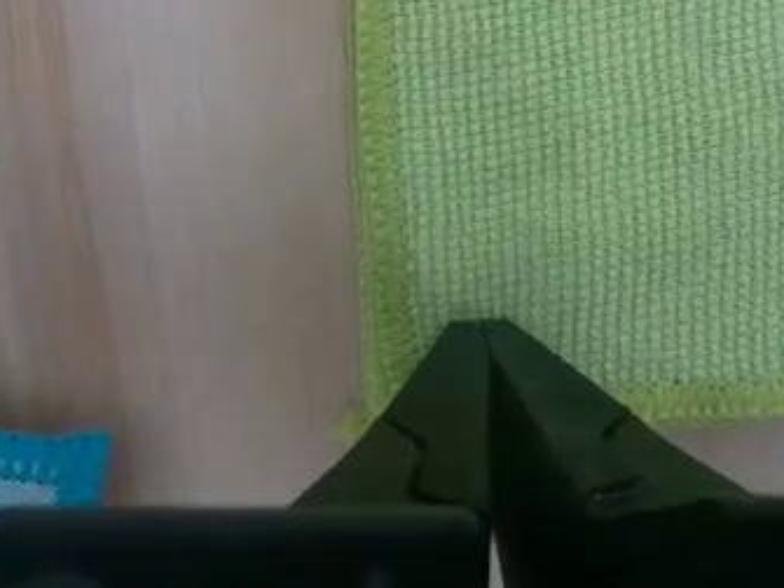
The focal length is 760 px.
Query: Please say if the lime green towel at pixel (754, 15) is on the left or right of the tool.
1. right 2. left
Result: 1
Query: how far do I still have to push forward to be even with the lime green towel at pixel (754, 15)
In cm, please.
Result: 1.4 cm.
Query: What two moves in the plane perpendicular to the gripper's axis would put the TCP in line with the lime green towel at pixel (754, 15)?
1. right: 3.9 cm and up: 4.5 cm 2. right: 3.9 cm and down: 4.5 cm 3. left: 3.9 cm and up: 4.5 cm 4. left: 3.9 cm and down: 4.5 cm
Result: 1
